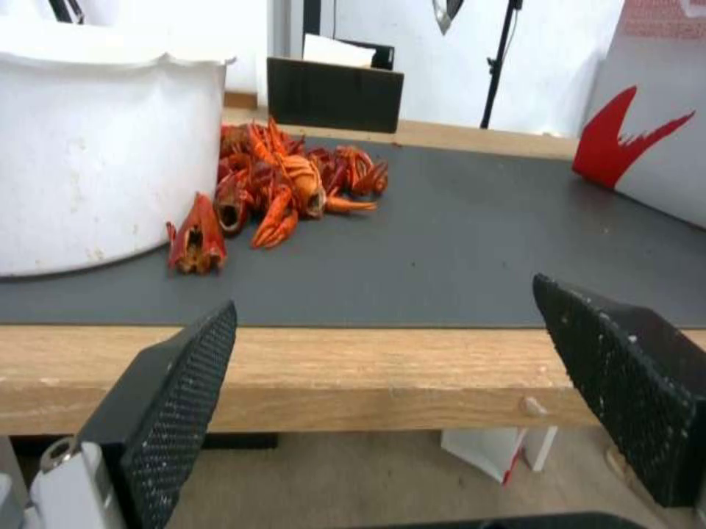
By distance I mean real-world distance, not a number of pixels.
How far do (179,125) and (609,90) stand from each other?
0.526 metres

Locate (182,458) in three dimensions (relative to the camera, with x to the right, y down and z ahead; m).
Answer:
(-0.041, 0.033, 0.083)

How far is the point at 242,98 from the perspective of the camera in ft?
2.328

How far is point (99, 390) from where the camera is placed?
0.149 m

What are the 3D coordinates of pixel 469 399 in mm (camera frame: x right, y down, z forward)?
(56, 48, 175)

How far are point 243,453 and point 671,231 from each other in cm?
105.0

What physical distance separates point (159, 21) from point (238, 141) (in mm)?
477

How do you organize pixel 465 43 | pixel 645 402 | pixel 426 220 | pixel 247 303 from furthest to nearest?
1. pixel 465 43
2. pixel 426 220
3. pixel 247 303
4. pixel 645 402

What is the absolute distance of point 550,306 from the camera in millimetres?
113

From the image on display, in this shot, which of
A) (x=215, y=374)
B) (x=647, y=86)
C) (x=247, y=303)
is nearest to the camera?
(x=215, y=374)

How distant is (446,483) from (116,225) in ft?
3.528

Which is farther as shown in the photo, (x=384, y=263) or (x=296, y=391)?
(x=384, y=263)

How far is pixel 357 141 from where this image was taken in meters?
0.560

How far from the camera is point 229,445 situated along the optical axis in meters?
1.061

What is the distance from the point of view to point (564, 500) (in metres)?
1.062

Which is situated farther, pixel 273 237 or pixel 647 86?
pixel 647 86

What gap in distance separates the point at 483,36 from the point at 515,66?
36.0 centimetres

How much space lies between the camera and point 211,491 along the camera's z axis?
0.963 m

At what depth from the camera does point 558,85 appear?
3.018 meters

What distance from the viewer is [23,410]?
0.482 ft

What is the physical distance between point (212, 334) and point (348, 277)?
139 millimetres

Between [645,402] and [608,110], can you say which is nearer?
[645,402]

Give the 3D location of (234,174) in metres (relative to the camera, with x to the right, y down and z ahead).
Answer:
(-0.102, -0.060, 0.303)
